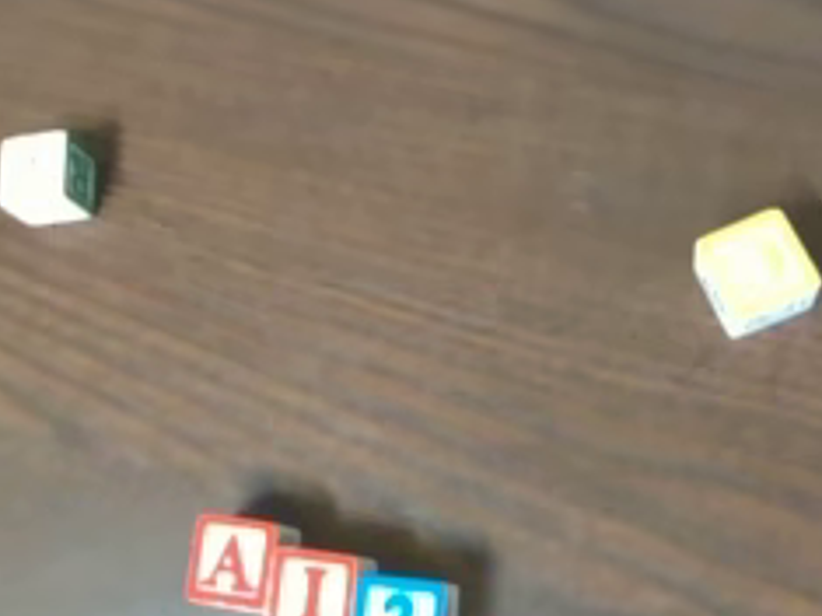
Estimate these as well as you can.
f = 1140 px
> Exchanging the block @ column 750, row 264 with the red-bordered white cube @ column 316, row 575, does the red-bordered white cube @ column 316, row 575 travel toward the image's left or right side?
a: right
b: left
a
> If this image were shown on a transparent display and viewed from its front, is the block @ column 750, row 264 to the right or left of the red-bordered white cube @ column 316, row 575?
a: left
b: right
b
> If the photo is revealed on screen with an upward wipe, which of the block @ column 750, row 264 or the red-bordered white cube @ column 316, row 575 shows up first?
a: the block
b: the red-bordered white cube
b
